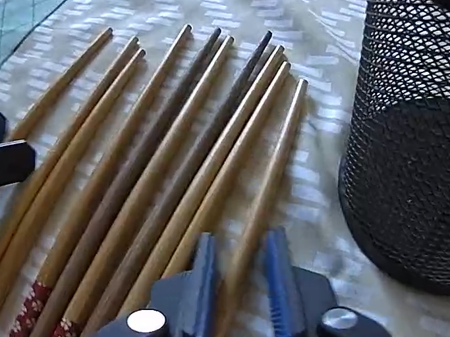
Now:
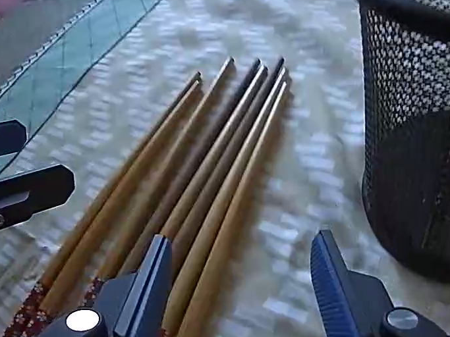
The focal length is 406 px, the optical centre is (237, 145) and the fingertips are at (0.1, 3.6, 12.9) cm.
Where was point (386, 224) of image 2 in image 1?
[367, 227]
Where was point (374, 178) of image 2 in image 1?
[356, 173]
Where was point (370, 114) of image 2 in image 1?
[360, 97]
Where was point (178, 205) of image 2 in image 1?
[132, 194]
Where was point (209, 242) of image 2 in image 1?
[175, 240]
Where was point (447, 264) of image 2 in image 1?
[437, 275]
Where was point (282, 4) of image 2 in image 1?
out of view
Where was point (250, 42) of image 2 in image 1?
[209, 8]
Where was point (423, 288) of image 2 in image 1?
[408, 299]
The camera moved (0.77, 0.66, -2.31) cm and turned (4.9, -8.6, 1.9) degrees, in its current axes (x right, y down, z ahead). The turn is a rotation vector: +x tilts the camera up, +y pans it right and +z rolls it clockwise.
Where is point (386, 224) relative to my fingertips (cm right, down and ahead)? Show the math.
Same point in image 1: (367, 227)
Lens distortion: noticeable, but triangulation still works here
Without the rotation = (367, 227) rotated by (-4.9, 8.6, -1.9) degrees = (446, 265)
Shift in x = 446 − 386 = 60 px
Pixels from centre = 446 − 237 = 209 px
Depth = (focal length × move right − pixels from centre × move ahead) / shift = (406 × 0.77 − 209 × (-2.31)) / 60 = (312.62 − (-482.79)) / 60 = 795.41 / 60 = 13.3 cm
Right of the camera ≈ 5.2 cm
Down from the camera ≈ 2.7 cm
From the fingertips = (right, down, depth) − fingertips = (5.2, 2.7, 13.3) − (0.1, 3.6, 12.9) = (5.1, -0.9, 0.4) cm
If I closed now, would that point be between the fingertips? no
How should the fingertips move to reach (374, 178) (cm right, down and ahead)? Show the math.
Same point in image 1: (356, 173)
Lens distortion: small
Without the rotation = (356, 173) rotated by (-4.9, 8.6, -1.9) degrees = (429, 206)
Shift in x = 429 − 374 = 55 px
Pixels from centre = 429 − 237 = 192 px
Depth = (focal length × move right − pixels from centre × move ahead) / shift = (406 × 0.77 − 192 × (-2.31)) / 55 = (312.62 − (-443.52)) / 55 = 756.14 / 55 = 13.7 cm
Right of the camera ≈ 4.9 cm
Down from the camera ≈ 1.2 cm
From the fingertips = (right, down, depth) − fingertips = (4.9, 1.2, 13.7) − (0.1, 3.6, 12.9) = (4.8, -2.4, 0.8) cm
If I closed now, would that point be between the fingertips? no
